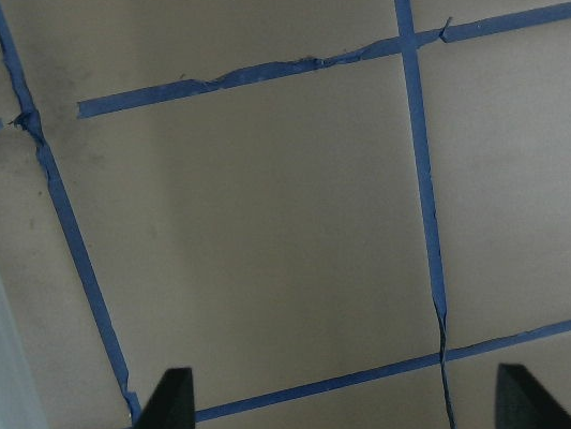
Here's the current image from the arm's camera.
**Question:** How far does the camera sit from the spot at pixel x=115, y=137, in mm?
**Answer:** 317 mm

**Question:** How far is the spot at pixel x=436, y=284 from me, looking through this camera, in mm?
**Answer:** 367 mm

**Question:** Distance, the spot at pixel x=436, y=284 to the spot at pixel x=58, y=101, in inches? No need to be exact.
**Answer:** 11 in

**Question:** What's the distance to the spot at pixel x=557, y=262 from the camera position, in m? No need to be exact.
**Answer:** 0.37 m

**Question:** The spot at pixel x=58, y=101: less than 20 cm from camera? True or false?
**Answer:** false

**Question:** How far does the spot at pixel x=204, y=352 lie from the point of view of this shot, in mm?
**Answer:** 371 mm

